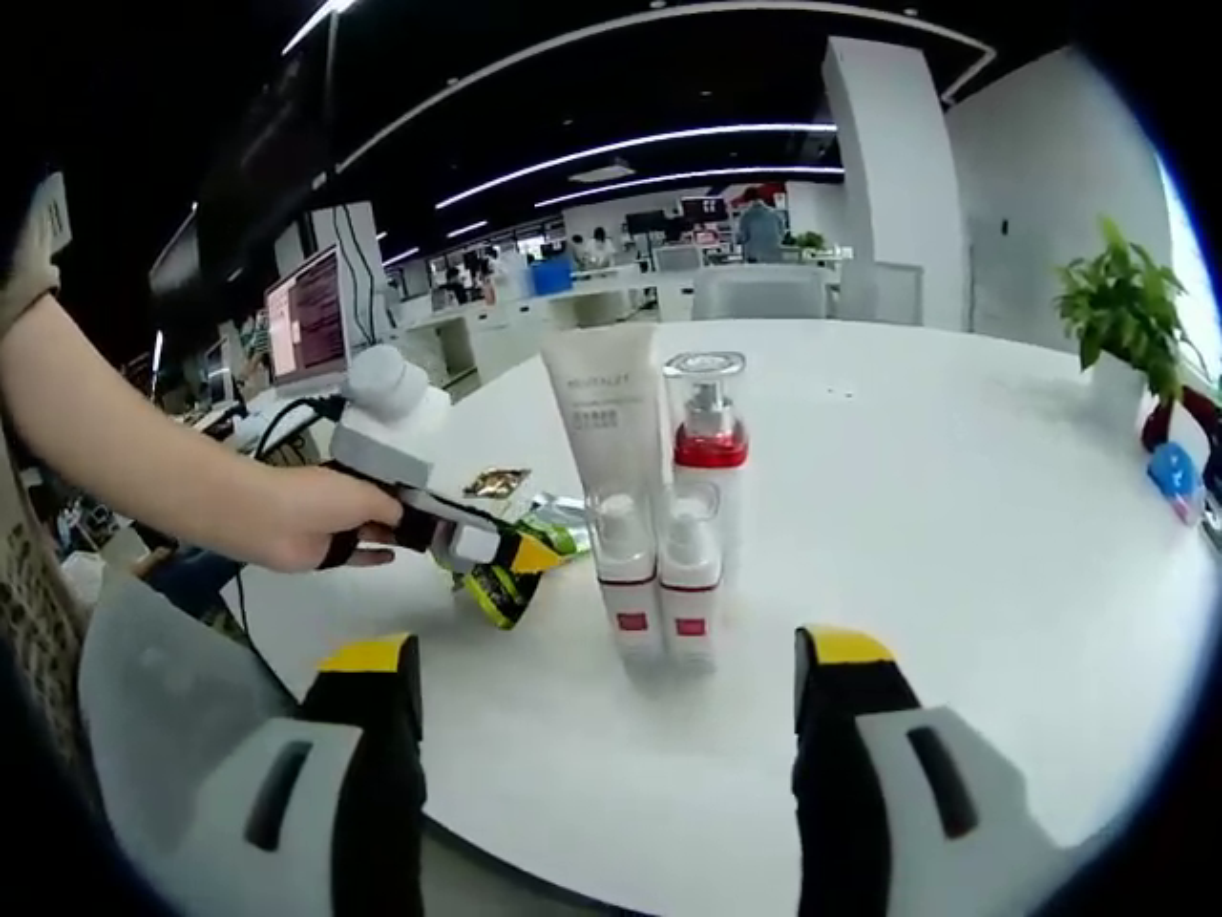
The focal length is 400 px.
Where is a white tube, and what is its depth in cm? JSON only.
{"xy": [600, 367], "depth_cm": 19.5}
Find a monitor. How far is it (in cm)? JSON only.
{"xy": [308, 342], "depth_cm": 55.6}
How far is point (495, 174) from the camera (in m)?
3.852
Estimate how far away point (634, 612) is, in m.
0.190
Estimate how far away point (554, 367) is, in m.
0.200
